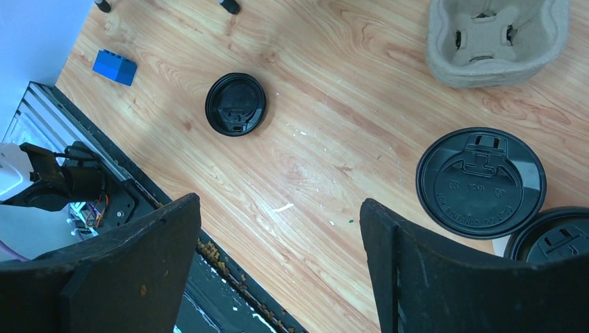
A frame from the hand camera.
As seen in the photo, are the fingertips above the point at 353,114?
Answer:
No
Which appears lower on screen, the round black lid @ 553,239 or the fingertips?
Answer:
The round black lid @ 553,239
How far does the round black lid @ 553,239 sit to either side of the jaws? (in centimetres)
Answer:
19.0 cm to the right
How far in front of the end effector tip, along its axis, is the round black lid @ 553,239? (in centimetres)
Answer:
About 1.1 cm
